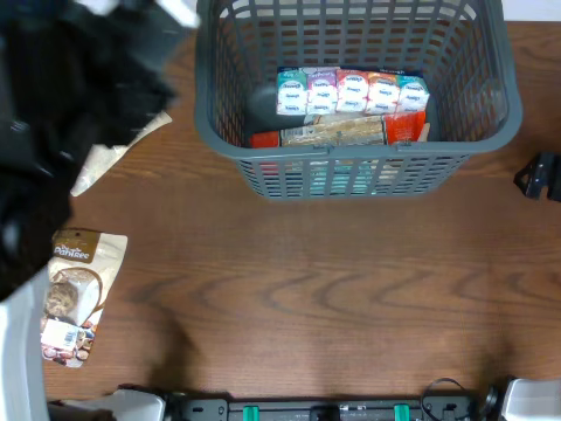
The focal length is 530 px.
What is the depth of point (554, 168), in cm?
74.2
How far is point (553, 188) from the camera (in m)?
0.729
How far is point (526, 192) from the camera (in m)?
0.755
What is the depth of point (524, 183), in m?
0.805
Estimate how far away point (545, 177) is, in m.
0.748
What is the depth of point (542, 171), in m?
0.748
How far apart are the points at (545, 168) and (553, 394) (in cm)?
31.7
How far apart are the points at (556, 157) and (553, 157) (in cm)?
1.2
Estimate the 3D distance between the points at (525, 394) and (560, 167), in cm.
30.4
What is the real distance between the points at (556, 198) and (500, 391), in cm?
27.3
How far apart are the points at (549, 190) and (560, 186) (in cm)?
1.4
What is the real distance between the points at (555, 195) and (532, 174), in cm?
4.4
